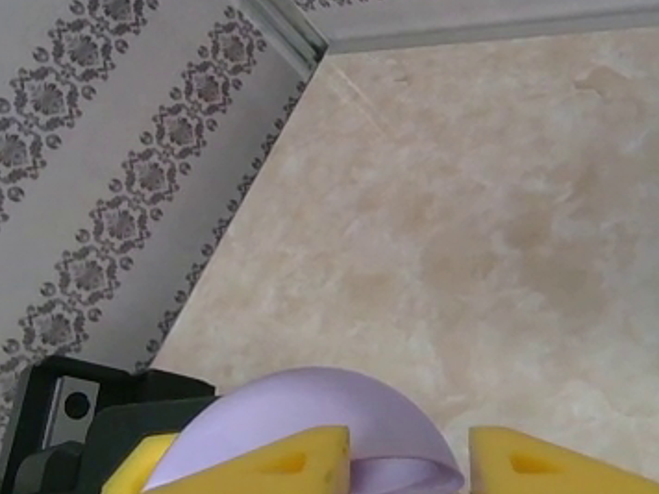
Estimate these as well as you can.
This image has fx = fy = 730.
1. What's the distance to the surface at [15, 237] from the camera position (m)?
Roughly 0.709 meters.
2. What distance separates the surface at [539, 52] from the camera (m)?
Roughly 0.626 meters.
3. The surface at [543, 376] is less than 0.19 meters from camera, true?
No.
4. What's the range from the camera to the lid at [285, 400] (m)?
Roughly 0.105 meters.
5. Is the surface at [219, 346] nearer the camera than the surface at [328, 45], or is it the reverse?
The surface at [219, 346].
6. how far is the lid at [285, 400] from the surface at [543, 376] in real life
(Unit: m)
Roughly 0.400 meters.
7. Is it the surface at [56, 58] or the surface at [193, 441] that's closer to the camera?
The surface at [193, 441].
